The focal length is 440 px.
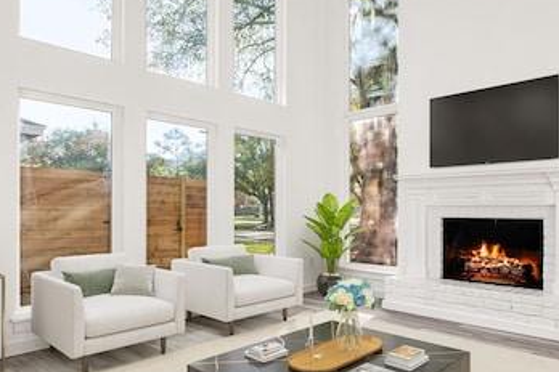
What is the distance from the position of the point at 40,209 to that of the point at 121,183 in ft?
2.53

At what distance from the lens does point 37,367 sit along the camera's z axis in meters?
3.21

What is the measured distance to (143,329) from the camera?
10.8ft

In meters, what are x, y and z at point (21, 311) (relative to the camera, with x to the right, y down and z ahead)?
(-2.18, 1.07, 3.63)

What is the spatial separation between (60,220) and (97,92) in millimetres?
1260

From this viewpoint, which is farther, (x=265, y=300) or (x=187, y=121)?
(x=187, y=121)

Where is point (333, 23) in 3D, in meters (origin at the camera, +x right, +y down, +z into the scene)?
(0.78, -2.36, 6.73)

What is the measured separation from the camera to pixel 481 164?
5022 mm

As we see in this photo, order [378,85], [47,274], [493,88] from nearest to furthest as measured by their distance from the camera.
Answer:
[47,274] < [493,88] < [378,85]

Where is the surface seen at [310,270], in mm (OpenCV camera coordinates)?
(443, 1226, 6313)

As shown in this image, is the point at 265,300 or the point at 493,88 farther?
the point at 493,88

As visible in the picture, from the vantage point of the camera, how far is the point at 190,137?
5.13 meters

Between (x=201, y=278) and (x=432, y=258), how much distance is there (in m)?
2.81

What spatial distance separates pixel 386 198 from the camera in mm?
5988

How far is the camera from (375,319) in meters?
4.63

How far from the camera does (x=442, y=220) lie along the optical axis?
5.28m

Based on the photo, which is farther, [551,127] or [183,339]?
[551,127]

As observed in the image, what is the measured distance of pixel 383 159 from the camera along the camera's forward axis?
6055 millimetres

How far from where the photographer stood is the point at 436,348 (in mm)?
2664

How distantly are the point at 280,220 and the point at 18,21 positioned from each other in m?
3.65

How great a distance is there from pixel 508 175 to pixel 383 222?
68.4 inches

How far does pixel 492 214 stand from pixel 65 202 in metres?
4.38

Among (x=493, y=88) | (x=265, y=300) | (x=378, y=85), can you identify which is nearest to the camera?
(x=265, y=300)
